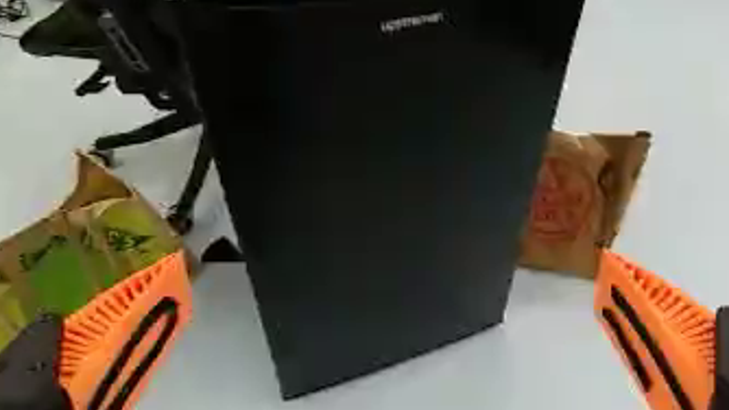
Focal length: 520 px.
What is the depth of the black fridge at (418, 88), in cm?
62.6
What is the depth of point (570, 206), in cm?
111.0
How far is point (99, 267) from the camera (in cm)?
100.9
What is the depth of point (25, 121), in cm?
163.3
